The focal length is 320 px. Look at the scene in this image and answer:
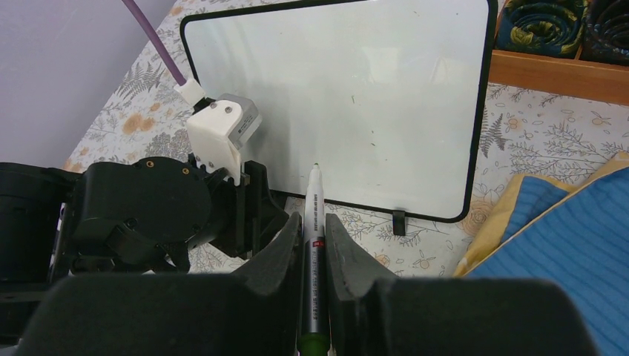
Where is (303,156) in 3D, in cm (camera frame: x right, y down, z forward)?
(-1.6, -2.8, 35.7)

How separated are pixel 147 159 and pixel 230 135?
7.6 cm

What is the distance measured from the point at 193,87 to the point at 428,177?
0.23 m

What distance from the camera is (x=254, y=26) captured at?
297 millimetres

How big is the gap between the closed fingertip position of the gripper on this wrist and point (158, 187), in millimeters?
107

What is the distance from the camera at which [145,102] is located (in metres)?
0.62

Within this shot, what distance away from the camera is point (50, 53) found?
1.992 ft

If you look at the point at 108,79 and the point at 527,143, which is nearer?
the point at 527,143

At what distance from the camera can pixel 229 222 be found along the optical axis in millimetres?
296

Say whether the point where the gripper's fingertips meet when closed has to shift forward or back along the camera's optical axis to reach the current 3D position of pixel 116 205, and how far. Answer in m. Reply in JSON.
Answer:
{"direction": "forward", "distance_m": 0.029}

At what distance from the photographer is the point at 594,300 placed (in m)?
0.27

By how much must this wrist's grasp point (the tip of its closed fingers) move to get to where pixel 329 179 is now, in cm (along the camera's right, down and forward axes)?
(1.4, -2.1, 20.9)

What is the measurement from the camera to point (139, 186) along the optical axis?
7.41 inches

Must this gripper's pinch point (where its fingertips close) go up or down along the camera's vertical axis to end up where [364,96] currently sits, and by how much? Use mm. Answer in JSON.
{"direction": "up", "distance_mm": 95}

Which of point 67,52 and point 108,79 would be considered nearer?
point 67,52

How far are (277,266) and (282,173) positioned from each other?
1.000 ft

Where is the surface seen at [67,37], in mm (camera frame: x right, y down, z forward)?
(-492, -284, 625)

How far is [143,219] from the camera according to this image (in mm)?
183

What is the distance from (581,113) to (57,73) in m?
0.86

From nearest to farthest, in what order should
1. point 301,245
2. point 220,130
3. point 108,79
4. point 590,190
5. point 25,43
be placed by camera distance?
1. point 301,245
2. point 220,130
3. point 590,190
4. point 25,43
5. point 108,79

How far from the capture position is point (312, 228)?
12.6 centimetres

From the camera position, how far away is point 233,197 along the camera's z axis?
28.8 cm

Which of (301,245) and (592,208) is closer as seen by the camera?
(301,245)

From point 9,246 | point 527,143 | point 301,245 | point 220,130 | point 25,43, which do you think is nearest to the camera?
point 301,245

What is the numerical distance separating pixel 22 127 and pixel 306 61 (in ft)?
2.06

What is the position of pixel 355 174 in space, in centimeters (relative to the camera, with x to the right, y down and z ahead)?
(4.0, -0.7, 34.0)

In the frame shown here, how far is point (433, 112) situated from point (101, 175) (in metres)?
0.24
